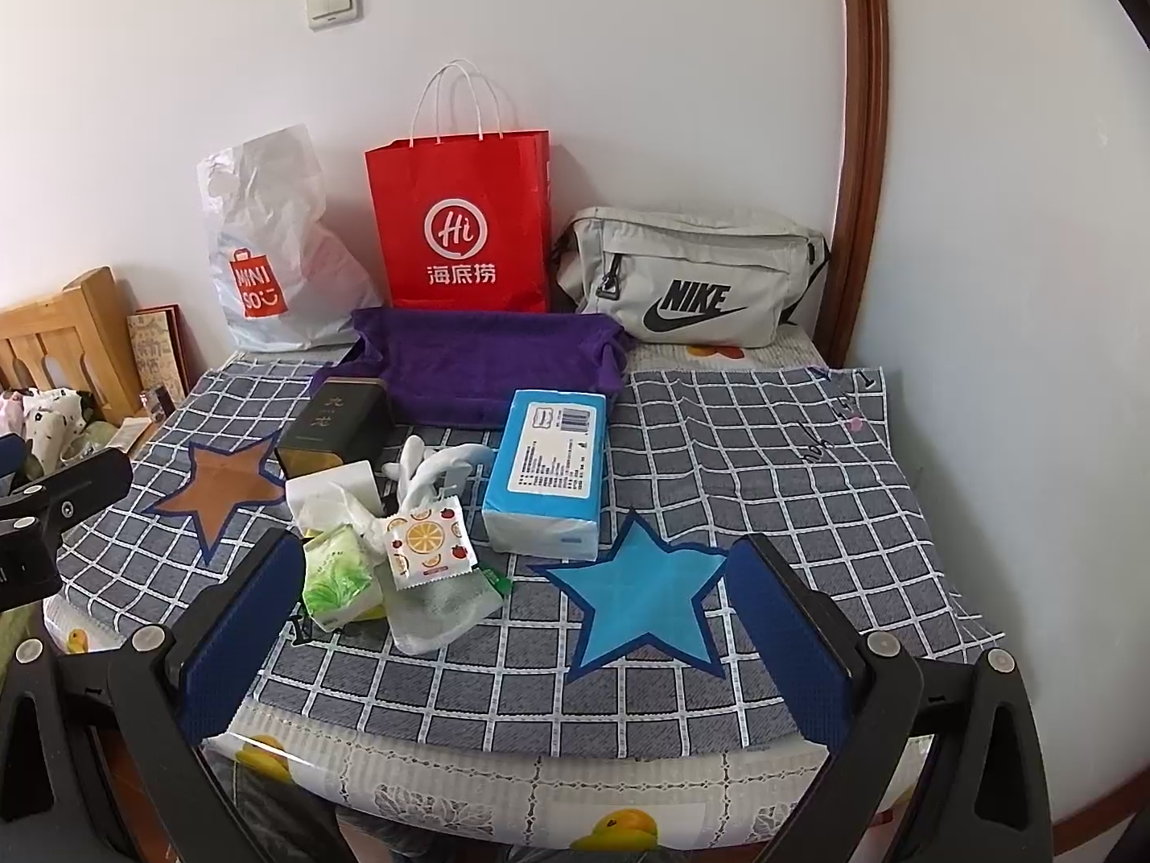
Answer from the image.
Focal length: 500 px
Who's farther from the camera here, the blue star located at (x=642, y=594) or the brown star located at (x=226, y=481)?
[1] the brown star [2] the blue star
[1]
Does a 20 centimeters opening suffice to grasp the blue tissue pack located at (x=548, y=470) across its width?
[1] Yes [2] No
[1]
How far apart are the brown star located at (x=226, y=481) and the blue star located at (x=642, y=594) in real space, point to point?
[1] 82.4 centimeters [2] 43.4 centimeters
[2]
